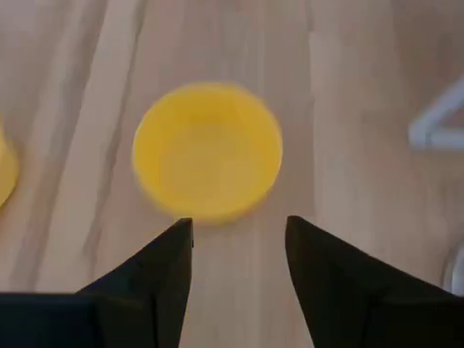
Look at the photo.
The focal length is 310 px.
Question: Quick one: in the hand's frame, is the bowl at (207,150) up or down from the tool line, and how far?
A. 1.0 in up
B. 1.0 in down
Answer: B.

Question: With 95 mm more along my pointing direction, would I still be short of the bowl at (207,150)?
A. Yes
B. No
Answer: A.

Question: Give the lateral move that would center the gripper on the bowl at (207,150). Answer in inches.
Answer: 0.4 in left.

